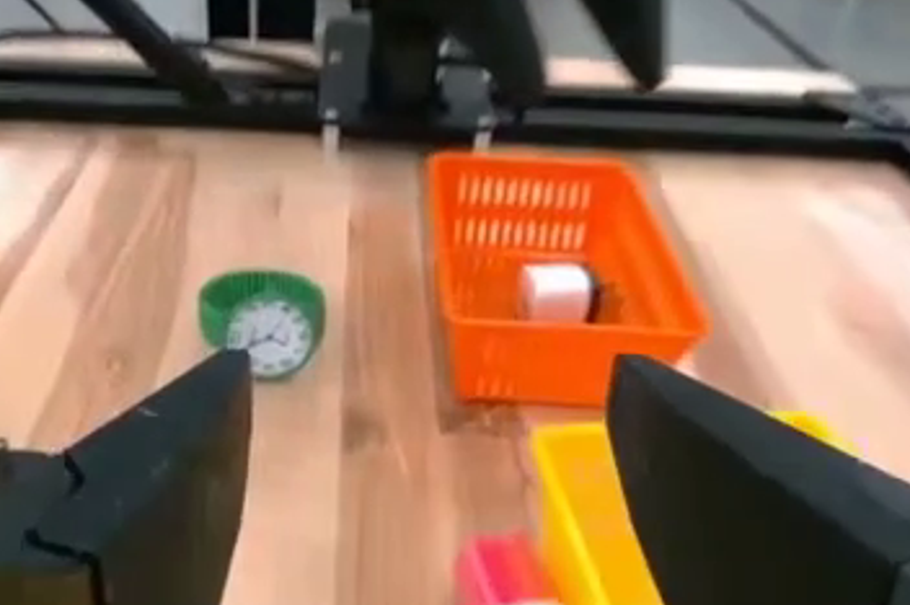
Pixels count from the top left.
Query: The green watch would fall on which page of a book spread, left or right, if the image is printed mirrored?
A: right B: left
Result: A
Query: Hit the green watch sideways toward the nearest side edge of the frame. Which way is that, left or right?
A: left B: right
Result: A
